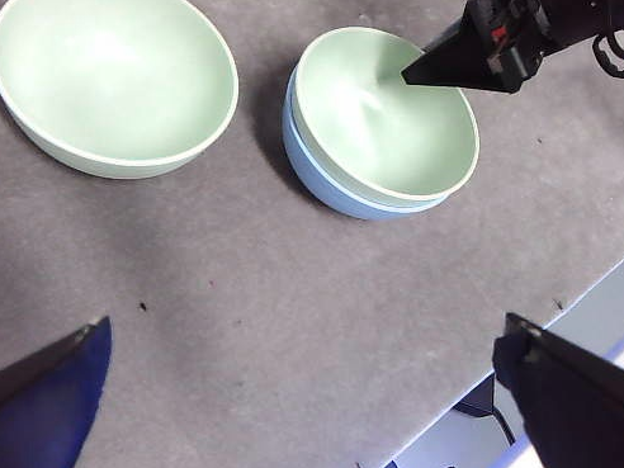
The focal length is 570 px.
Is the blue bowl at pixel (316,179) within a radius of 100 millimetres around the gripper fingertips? no
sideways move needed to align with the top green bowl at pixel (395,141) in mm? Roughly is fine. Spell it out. sixty-seven millimetres to the right
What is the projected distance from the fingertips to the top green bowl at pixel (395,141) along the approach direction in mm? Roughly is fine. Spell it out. three hundred thirty-four millimetres
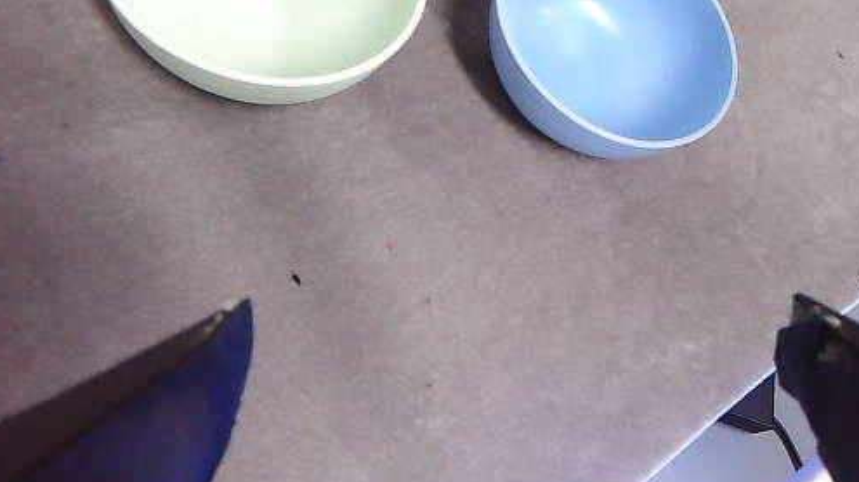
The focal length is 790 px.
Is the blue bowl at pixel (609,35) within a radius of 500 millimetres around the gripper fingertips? yes
